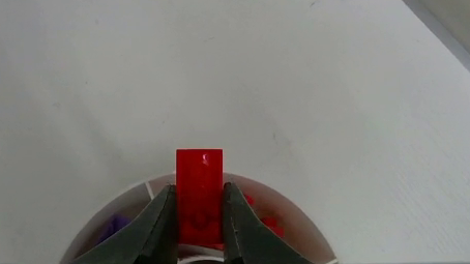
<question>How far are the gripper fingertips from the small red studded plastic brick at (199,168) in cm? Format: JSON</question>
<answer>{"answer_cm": 1.3}</answer>
